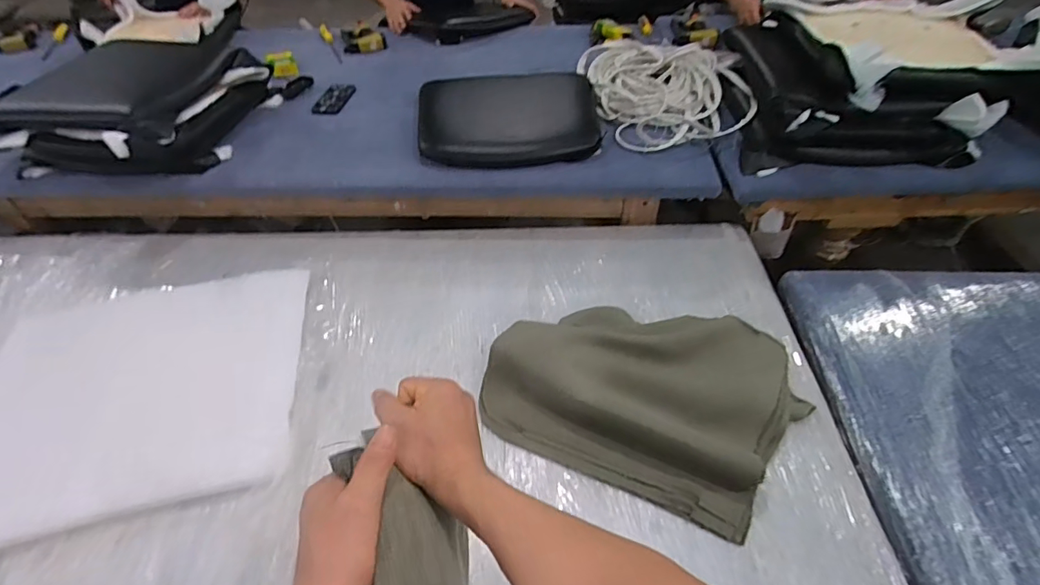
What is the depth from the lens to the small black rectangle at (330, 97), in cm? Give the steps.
Opposite edges: (311, 113), (355, 86)
True size parallel to the image plane ≈ 14.8 cm
Apparent size = √((355 − 311)² + (113 − 86)²) = 52 px
Focal length ≈ 510 px
Distance from the camera = focal length × true size / apparent size = 510 × 14.8 / 52 = 145.2 cm
